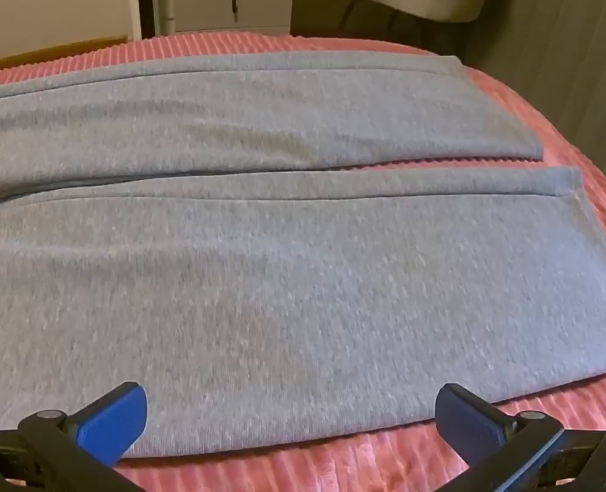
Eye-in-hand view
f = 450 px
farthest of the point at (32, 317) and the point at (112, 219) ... point at (112, 219)
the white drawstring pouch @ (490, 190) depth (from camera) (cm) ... not found
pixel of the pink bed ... (284, 478)
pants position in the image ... (223, 258)
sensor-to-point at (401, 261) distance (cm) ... 31
